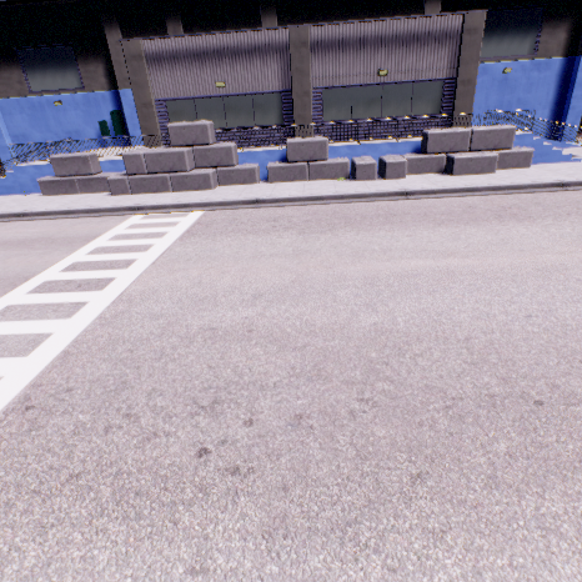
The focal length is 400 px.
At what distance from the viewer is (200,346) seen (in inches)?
265

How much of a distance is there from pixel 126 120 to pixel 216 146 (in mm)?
13508

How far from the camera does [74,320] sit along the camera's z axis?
8.01 m

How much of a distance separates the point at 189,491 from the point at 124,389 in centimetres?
232

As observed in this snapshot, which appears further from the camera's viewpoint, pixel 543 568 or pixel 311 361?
pixel 311 361

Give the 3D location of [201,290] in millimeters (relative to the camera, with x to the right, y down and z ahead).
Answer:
(-1986, 29, 8993)

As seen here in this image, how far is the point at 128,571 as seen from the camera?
3.26 metres

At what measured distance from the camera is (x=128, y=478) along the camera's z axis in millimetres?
4208

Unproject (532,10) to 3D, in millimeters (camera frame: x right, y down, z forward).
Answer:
(14964, -17136, 26391)

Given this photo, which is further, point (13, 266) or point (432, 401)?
point (13, 266)

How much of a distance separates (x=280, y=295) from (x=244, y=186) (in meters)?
12.6

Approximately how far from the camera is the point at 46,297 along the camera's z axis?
9.20 m

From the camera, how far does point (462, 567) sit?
10.1ft

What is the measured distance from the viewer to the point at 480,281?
8406 millimetres

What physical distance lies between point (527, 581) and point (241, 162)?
2040 centimetres

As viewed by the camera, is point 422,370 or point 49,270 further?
point 49,270

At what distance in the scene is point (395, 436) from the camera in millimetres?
4507

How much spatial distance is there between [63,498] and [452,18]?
23520mm

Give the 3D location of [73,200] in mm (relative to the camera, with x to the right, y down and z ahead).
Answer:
(-10175, -4117, 19387)

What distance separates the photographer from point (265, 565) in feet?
10.6

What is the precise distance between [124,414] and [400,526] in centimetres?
372

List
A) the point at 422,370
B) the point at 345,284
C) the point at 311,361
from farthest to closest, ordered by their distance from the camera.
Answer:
the point at 345,284 → the point at 311,361 → the point at 422,370

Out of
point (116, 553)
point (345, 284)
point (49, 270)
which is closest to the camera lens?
point (116, 553)
